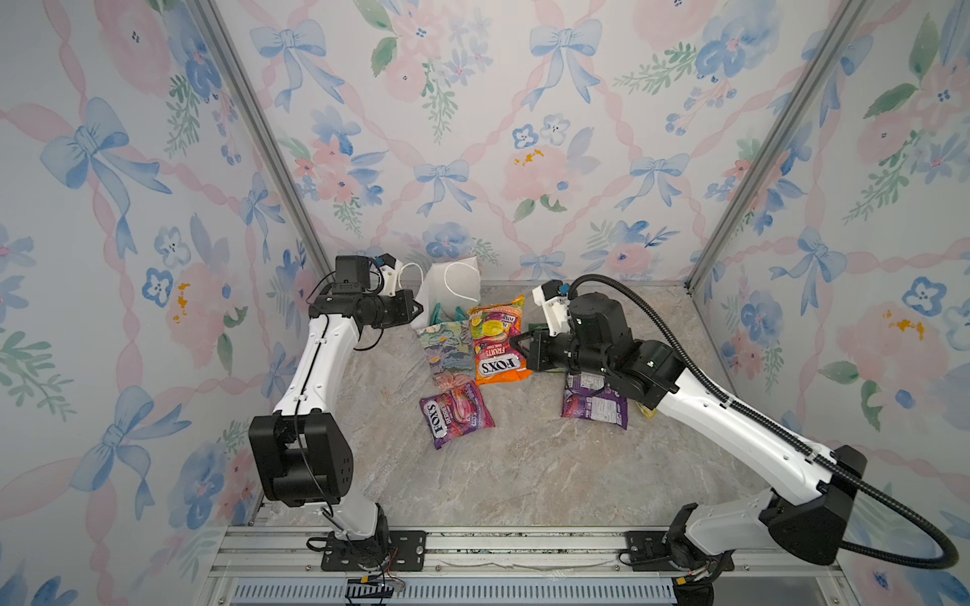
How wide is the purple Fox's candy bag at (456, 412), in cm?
14.7
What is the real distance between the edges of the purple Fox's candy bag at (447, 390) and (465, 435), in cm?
12.1
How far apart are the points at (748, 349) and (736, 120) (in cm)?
57.1
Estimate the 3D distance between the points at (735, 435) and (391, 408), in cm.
74.9
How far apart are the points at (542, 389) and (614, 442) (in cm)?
21.3
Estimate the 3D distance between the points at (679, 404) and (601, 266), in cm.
82.0
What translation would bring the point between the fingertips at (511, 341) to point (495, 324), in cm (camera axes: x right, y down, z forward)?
-3.0, -3.2, 1.7
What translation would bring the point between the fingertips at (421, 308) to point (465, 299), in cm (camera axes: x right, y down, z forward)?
10.2, -1.8, -1.7
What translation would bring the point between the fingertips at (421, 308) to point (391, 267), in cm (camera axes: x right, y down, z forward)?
-4.6, -8.1, -7.8
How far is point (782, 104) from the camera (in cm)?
84.8
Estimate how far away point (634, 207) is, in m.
1.057
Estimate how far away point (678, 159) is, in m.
0.951
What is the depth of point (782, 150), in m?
0.892
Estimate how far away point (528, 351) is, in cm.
67.3
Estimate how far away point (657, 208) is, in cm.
105.5
